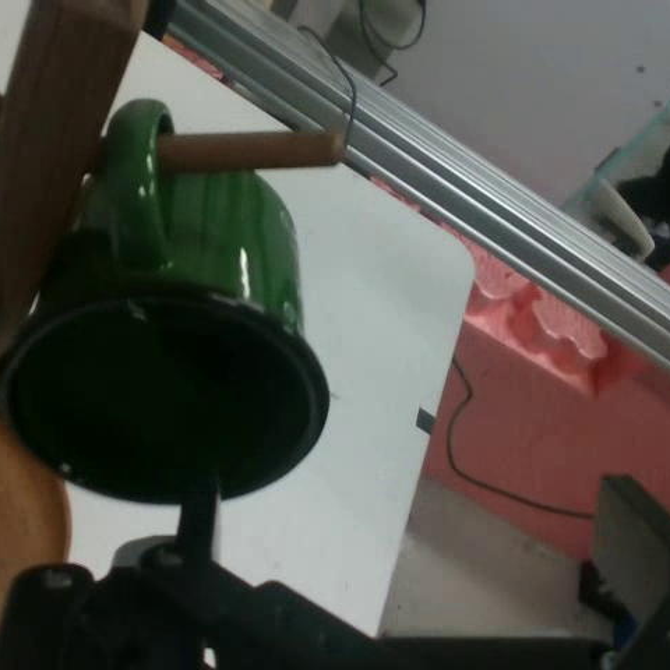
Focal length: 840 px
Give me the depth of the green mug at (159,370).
about 27.1 cm
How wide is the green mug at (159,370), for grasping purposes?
about 8.1 cm
